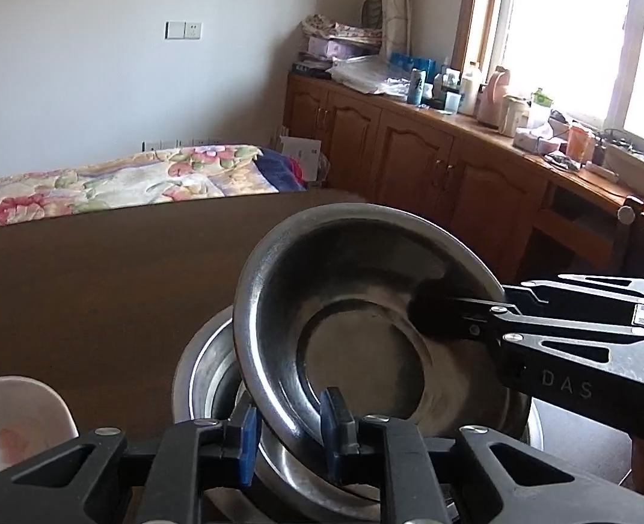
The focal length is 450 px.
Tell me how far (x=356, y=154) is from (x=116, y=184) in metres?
1.07

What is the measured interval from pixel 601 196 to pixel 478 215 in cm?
45.5

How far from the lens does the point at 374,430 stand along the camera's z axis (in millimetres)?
102

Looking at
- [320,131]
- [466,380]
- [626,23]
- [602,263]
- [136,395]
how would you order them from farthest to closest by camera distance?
[320,131] > [626,23] > [602,263] > [136,395] > [466,380]

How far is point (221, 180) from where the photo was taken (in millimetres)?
1297

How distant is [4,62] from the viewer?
146.2 centimetres

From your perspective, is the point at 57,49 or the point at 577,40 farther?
the point at 57,49

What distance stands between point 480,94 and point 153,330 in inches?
71.43

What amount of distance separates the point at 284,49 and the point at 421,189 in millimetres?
1153

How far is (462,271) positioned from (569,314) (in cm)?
6.3

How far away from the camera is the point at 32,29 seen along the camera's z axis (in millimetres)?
1467

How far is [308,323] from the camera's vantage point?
0.20 meters

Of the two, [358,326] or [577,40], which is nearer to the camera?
[358,326]

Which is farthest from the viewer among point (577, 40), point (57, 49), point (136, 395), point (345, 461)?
point (57, 49)

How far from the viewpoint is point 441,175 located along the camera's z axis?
60.75 inches

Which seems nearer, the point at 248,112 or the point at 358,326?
the point at 358,326

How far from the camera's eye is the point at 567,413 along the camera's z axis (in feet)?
0.96

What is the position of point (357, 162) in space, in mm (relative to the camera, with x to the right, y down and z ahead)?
(157, -434, 1929)

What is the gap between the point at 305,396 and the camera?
17.4 cm

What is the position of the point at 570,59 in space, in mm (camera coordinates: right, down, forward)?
(1013, -839, 1487)

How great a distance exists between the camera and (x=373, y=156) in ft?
6.02

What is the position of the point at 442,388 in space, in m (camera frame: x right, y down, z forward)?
(0.056, 0.058, 0.196)

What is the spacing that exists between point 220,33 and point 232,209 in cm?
186.6
